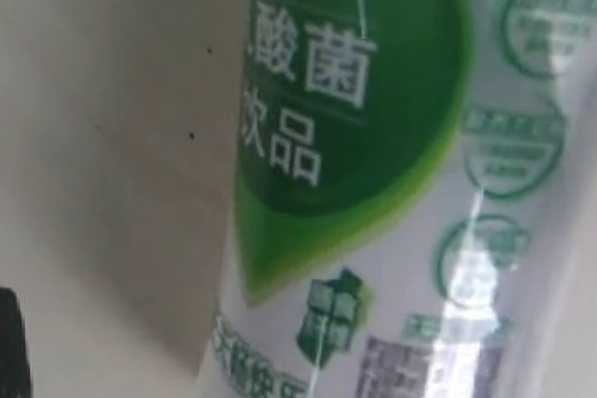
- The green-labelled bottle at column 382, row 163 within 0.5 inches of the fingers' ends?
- No
